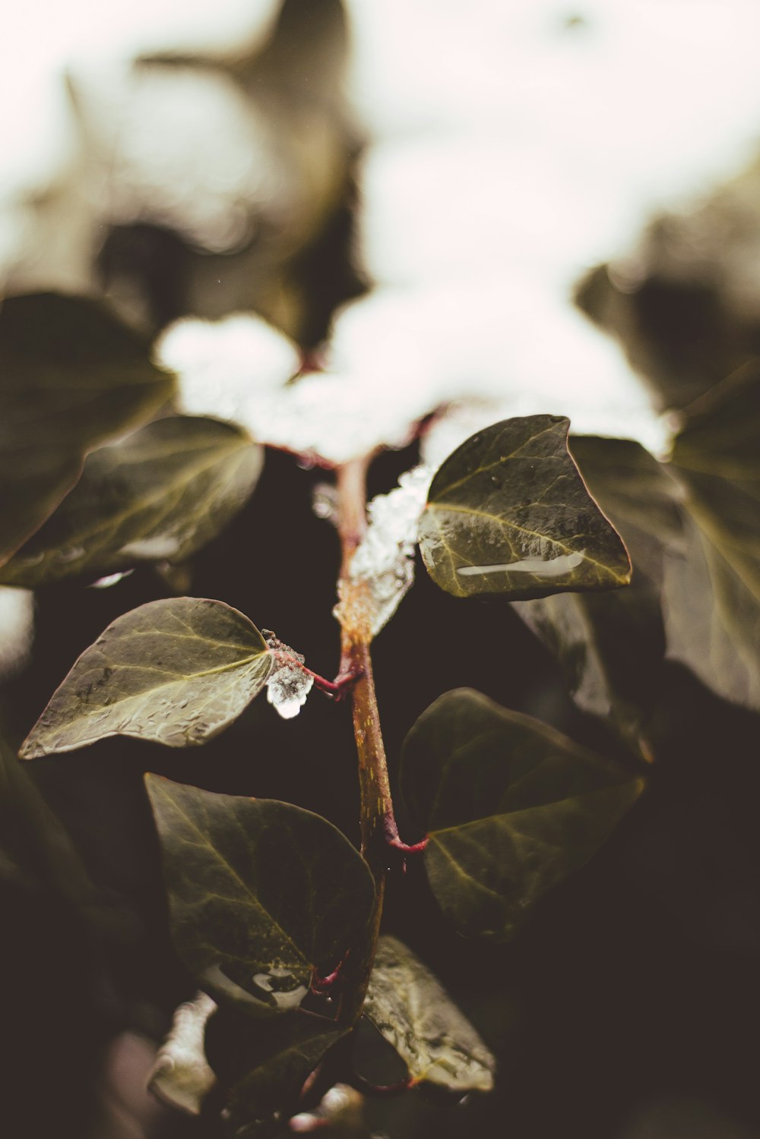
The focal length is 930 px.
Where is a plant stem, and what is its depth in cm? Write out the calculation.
Position in the image: (365, 724)
Opposite edges: (356, 460), (356, 1016)
Size in the image = 1016 - 460 = 556 px
True size ~ 9.5 cm
Depth = focal length * true size / size in the image = 930 * 9.5 / 556 = 15.9 cm
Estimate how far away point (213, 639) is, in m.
0.155
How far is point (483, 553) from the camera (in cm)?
15.3
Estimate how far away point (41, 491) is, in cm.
20.9
